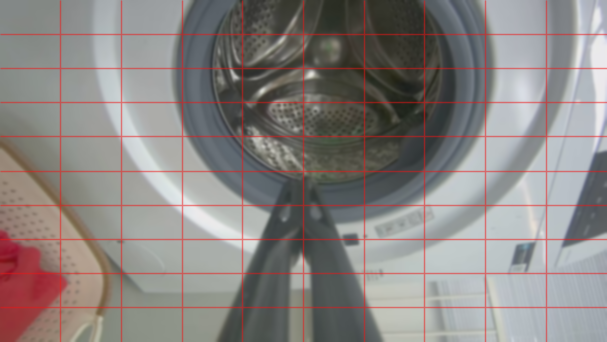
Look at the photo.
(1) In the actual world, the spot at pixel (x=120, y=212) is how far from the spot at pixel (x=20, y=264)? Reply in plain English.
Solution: Straight-line distance, the spot at pixel (x=120, y=212) to the spot at pixel (x=20, y=264): 0.129 m.
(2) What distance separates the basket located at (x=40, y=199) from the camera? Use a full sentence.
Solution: In camera coordinates, the basket located at (x=40, y=199) has a depth of 0.326 m.
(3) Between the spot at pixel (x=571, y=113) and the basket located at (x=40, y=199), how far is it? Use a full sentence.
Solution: The basket located at (x=40, y=199) and the spot at pixel (x=571, y=113) sit about 0.611 m from each other.
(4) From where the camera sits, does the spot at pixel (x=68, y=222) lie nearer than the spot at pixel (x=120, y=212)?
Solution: yep
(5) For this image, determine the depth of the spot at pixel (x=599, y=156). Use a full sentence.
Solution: The range from the camera to the spot at pixel (x=599, y=156) is 0.285 m.
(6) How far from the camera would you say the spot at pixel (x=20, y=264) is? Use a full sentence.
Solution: The spot at pixel (x=20, y=264) has a depth from the camera of 0.327 m.
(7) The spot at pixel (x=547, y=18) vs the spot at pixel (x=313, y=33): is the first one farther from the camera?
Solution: nope
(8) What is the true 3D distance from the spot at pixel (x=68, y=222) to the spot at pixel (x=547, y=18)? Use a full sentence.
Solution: The segment joining the spot at pixel (x=68, y=222) and the spot at pixel (x=547, y=18) has a length of 0.574 m.
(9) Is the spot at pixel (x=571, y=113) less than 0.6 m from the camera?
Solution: yep
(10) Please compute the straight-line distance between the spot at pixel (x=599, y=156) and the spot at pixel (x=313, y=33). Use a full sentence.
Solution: distance from the spot at pixel (x=599, y=156) to the spot at pixel (x=313, y=33) is roughly 0.539 m
